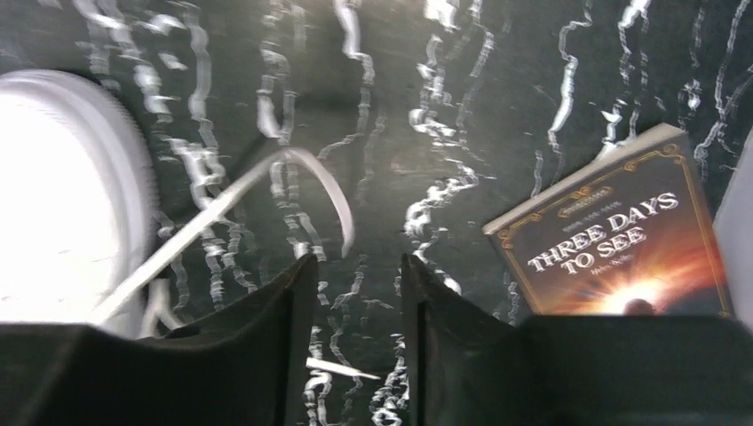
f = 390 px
finger-to-white shoe at x=76, y=177 gap (m): 0.16
the dark paperback book left/right of gripper: right
lens-to-dark paperback book distance (m): 0.30
